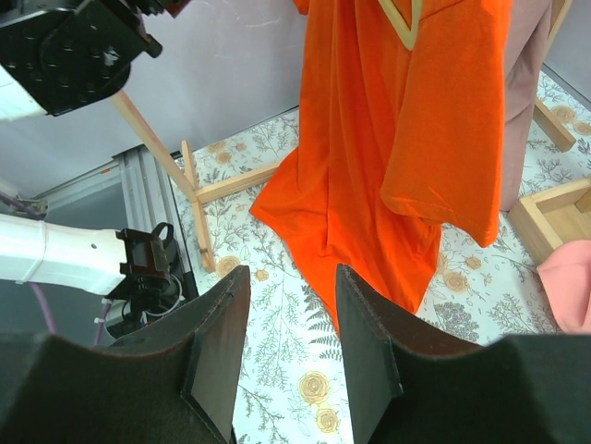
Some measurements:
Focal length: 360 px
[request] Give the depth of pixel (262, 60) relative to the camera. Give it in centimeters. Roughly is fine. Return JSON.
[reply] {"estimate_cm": 65}
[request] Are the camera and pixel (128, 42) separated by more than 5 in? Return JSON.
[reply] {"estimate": true}
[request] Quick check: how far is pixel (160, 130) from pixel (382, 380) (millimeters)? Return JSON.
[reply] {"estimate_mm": 713}
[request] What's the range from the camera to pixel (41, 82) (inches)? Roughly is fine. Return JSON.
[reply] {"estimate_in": 8}
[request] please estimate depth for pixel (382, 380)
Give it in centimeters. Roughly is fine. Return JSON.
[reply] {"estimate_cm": 7}
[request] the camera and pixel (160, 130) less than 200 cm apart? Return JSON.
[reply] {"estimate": true}
